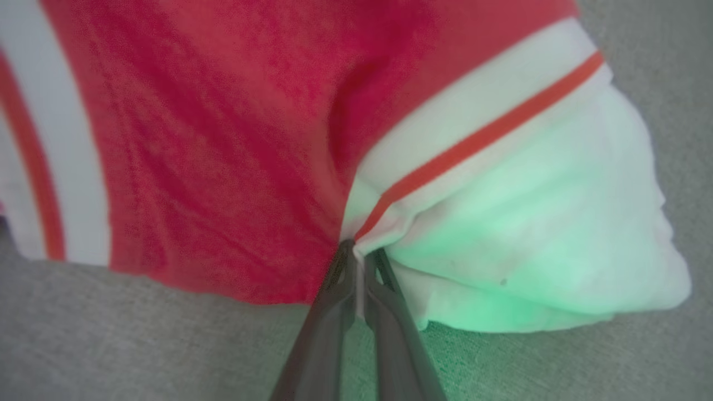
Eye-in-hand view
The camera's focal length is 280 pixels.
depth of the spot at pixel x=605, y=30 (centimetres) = 10.0
